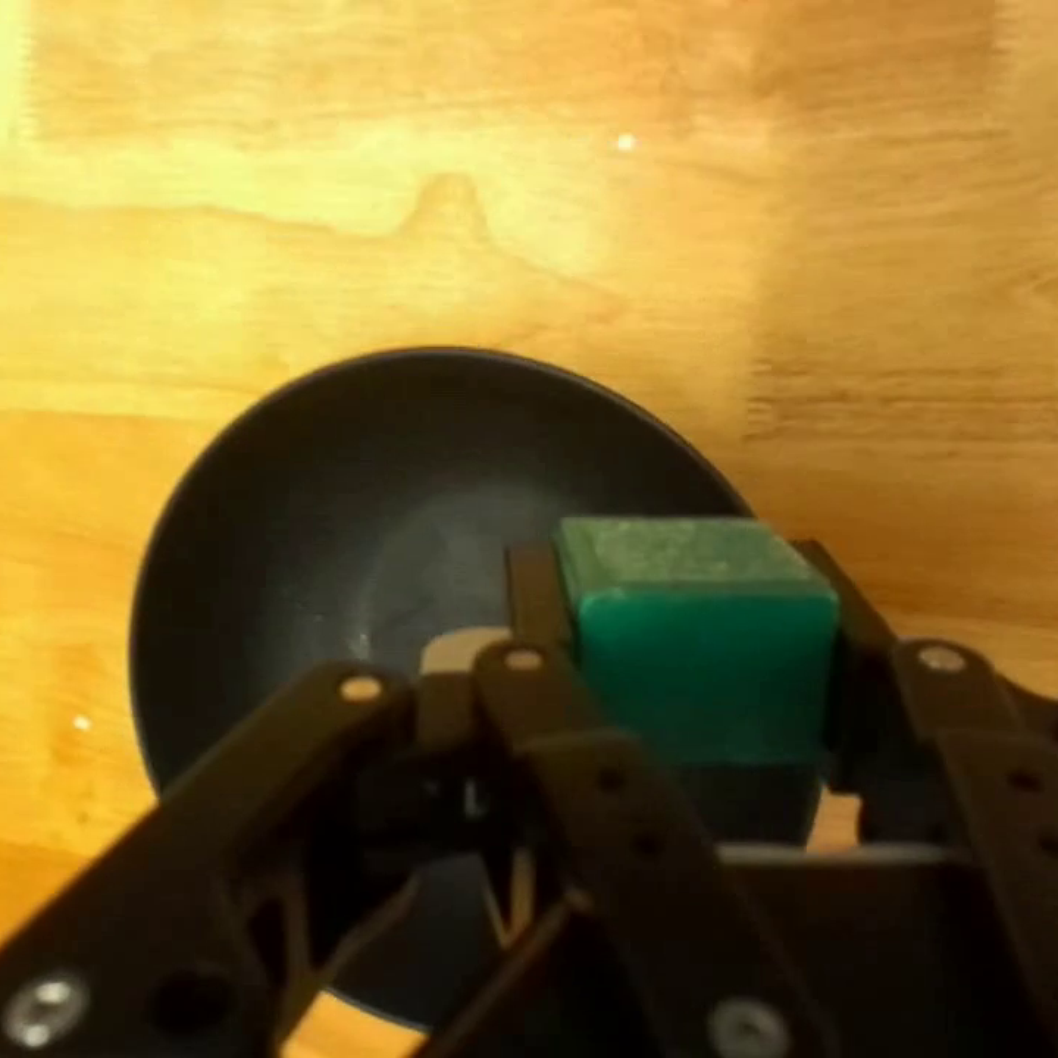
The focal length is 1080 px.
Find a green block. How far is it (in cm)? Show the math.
Pixel: (706, 676)
Opposite edges: (576, 642), (832, 642)
Apparent size = 832 − 576 = 256 px
True size ≈ 3.4 cm
Distance = focal length × true size / apparent size = 1080 × 3.4 / 256 = 14.3 cm
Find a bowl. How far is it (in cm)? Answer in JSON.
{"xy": [318, 498], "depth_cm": 28.1}
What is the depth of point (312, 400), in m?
0.25
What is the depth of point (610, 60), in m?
0.28
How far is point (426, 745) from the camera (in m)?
0.12
